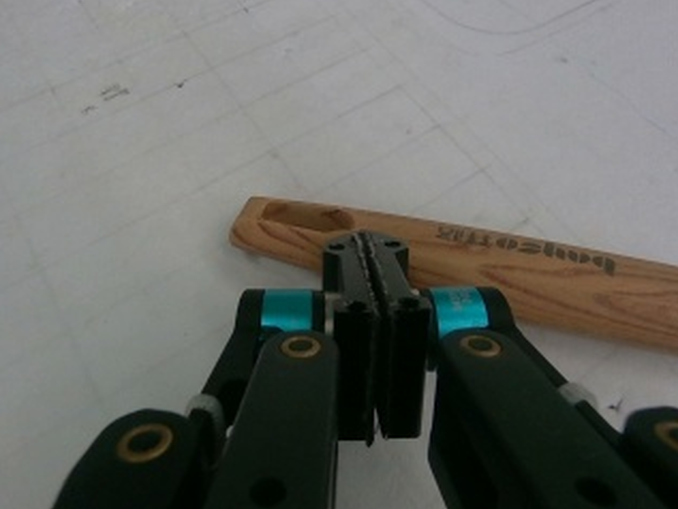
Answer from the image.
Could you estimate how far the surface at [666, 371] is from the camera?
12cm.
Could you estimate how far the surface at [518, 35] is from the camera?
16cm.
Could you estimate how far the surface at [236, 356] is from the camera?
7cm.
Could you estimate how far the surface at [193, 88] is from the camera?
14cm.
